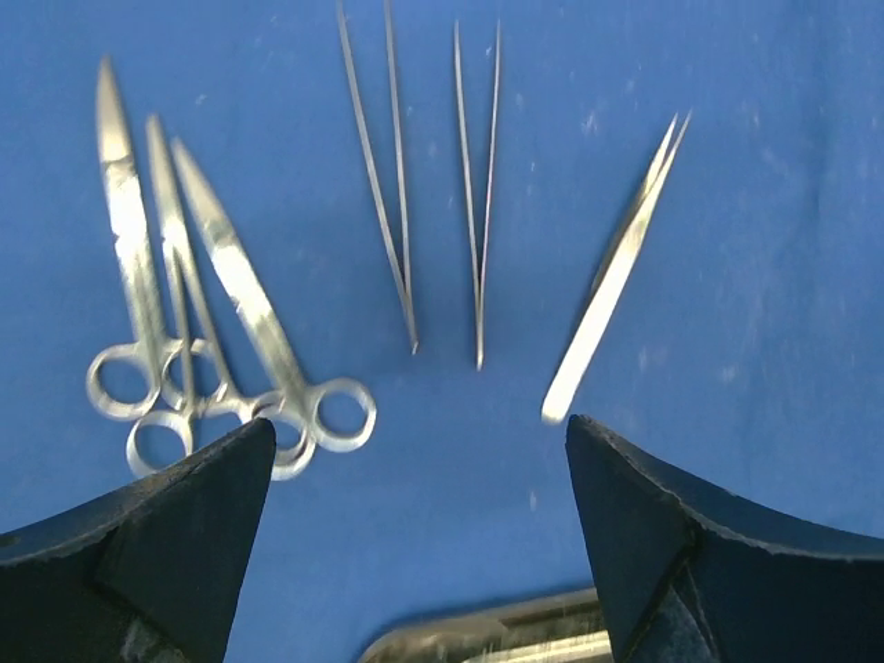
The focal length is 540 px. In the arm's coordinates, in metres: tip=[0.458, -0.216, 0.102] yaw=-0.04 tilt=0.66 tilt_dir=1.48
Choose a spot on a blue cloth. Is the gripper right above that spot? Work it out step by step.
Blue cloth: at (738, 366)
Spot straight below the gripper: (421, 362)
Error right in the picture ~ 0.136 m
Error up in the picture ~ -0.003 m
Picture right, in the arm's axes = (cos(yaw), sin(yaw)) = (cos(-0.04), sin(-0.04)) = (0.999, -0.040)
Picture up, in the arm's axes = (-sin(yaw), cos(yaw)) = (0.040, 0.999)
Move = error right * picture right + error up * picture up = 0.136 * (0.999, -0.040) + (-0.003) * (0.040, 0.999) = (0.136, -0.008) m
Goal = tip + move = (0.458, -0.216) + (0.136, -0.008) = (0.594, -0.224) m
Distance to move = sqrt(0.136**2 + (-0.008)**2) = 0.136 m
Lined up (within 0.02 m)? 0.136 >= 0.02, so no
